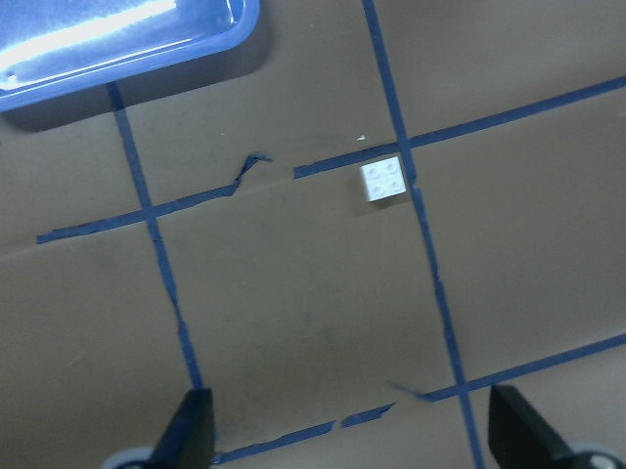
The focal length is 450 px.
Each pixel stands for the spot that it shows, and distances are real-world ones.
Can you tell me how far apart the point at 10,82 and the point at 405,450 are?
49.3 centimetres

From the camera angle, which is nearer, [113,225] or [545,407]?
[113,225]

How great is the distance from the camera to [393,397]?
432 mm

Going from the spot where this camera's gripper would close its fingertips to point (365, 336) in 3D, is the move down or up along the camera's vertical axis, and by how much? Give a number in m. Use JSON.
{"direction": "down", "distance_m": 0.038}

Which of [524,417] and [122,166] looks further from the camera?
[122,166]

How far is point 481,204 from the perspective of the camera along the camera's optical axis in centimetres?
42.5

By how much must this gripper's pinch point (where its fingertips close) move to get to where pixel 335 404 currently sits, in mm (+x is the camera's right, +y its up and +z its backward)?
(8, -102, -269)

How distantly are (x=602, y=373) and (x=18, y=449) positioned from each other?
558 millimetres

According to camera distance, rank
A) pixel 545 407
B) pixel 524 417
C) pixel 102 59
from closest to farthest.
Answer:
pixel 524 417 < pixel 102 59 < pixel 545 407

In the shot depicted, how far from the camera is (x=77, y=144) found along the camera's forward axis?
402mm

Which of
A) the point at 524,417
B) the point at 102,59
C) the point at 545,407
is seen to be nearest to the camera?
the point at 524,417

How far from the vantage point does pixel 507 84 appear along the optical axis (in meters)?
0.420

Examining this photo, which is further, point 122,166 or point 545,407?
point 545,407

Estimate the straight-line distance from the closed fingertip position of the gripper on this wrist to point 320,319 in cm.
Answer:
26.4

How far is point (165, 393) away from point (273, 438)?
10.9 centimetres

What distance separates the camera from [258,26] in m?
0.405

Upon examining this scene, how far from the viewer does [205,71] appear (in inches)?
15.92

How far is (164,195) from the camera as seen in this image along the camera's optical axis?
409mm

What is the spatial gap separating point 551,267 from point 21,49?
52.0 centimetres

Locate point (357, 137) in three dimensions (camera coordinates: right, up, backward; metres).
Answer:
(0.039, 0.089, -0.415)

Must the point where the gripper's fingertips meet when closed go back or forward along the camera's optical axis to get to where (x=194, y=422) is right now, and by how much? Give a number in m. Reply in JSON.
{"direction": "back", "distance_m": 0.035}

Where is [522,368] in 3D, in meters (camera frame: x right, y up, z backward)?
(0.200, -0.129, -0.437)

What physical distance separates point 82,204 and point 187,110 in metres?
0.126

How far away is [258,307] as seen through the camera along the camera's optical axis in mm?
420

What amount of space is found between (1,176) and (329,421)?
0.371 meters

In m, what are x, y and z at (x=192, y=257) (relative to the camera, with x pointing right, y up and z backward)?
(-0.112, -0.021, -0.414)

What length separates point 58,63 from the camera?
1.302ft
